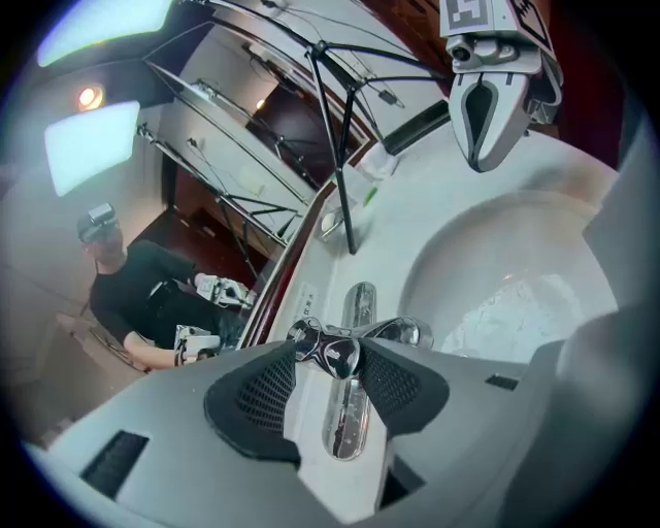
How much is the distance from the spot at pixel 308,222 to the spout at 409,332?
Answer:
344 millimetres
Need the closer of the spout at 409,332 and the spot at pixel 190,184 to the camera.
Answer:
The spout at 409,332
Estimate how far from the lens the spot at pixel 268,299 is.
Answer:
243 millimetres
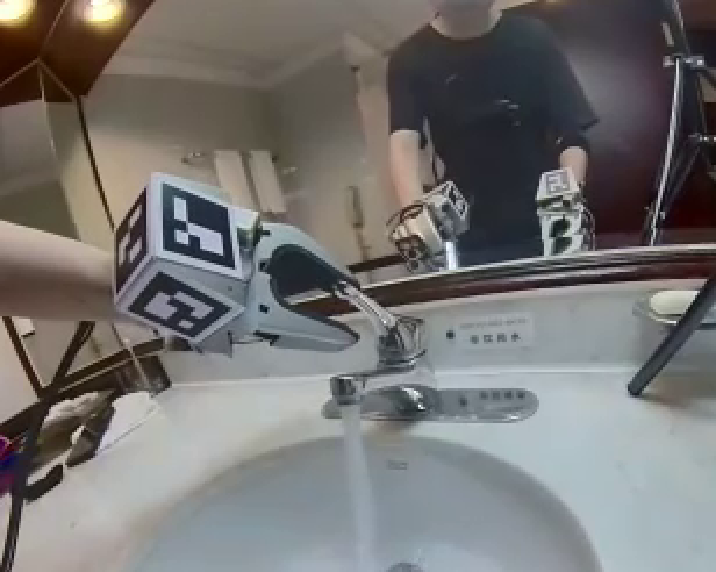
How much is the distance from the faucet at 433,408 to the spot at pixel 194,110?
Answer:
1957 millimetres
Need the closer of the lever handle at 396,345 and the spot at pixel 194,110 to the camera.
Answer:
The lever handle at 396,345
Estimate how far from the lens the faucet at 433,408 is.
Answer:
364 millimetres
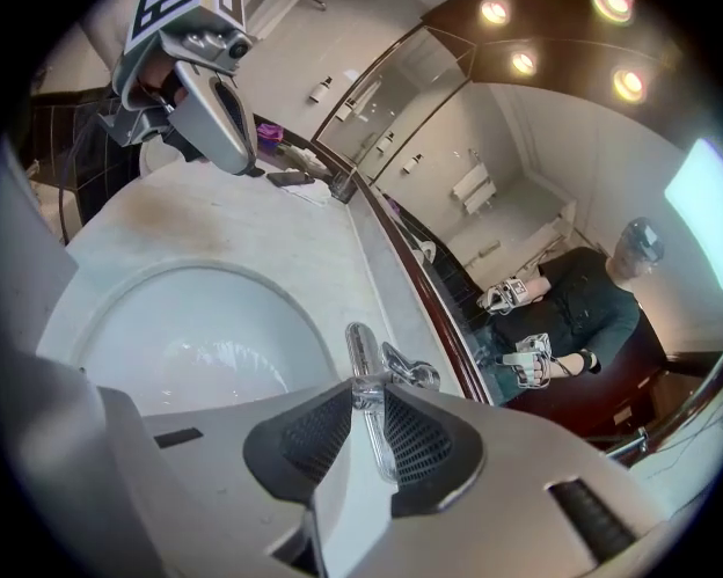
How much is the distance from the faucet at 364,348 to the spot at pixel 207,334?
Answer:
239 millimetres
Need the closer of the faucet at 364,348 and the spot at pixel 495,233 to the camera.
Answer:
The faucet at 364,348
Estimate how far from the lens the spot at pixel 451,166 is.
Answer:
1136 millimetres
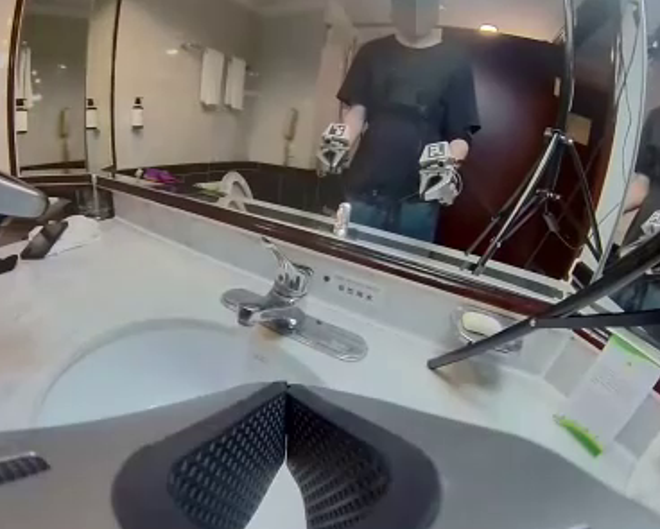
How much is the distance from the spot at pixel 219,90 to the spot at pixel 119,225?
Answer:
1276 millimetres
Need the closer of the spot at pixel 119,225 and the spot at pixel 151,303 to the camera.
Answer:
The spot at pixel 151,303
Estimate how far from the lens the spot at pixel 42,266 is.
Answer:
414 millimetres
